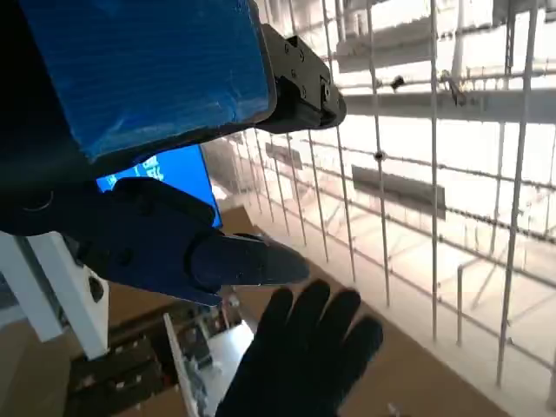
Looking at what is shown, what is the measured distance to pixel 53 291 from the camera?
0.911 metres

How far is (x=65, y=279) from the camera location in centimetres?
86.6

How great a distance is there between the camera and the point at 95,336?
0.943 meters

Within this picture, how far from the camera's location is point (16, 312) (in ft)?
3.236

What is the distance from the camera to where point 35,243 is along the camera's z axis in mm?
815

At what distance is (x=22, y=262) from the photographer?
821 millimetres

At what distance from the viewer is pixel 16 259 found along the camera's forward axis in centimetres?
81.3

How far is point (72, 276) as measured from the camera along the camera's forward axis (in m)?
0.887

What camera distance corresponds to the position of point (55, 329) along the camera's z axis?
0.898 metres
